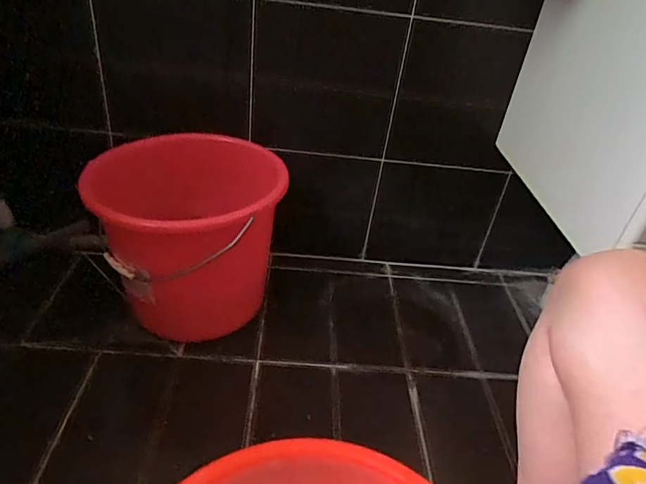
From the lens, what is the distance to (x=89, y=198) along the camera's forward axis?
80.3 centimetres

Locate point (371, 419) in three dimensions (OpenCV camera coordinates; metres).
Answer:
(0.091, 0.335, 0.896)

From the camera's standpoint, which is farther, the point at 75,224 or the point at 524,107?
the point at 75,224

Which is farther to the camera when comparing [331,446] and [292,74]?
[292,74]

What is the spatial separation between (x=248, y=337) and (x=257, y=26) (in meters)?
0.65

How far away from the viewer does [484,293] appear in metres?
1.20

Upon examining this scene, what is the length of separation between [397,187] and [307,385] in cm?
51.7

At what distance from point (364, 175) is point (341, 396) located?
503 millimetres

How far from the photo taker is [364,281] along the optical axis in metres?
1.22

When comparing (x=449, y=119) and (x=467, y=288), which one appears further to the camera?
(x=467, y=288)

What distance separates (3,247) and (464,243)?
1118 millimetres

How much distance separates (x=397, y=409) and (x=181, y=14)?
0.90 meters

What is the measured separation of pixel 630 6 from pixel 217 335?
941 mm

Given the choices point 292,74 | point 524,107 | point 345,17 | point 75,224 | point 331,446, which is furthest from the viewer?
point 75,224

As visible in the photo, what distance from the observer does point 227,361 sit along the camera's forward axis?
0.95 m

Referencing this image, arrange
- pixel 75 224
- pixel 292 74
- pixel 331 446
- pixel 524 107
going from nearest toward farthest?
pixel 331 446, pixel 524 107, pixel 292 74, pixel 75 224

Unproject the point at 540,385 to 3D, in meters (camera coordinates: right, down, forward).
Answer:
(0.224, 0.148, 0.488)

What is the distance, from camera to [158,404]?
911 millimetres

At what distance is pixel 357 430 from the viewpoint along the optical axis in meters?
0.89

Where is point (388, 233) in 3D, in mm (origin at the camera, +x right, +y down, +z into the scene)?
(174, -21, 1257)

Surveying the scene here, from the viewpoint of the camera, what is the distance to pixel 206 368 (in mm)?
944

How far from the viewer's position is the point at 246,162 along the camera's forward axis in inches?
40.72

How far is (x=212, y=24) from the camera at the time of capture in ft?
3.19
